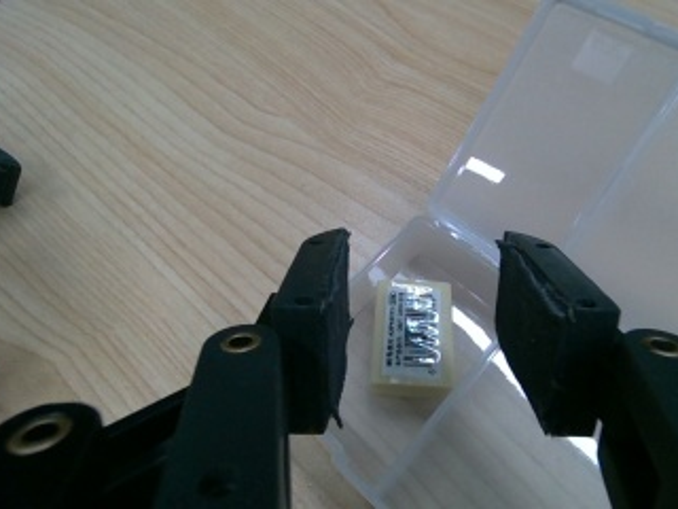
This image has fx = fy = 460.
For the small pale eraser, the width is 2 centimeters.
Lengthwise, the small pale eraser comes in at around 3 centimeters.
The direct distance between the box seen at (638, 155) and the small pale eraser seen at (414, 323) works out to 8 centimeters.
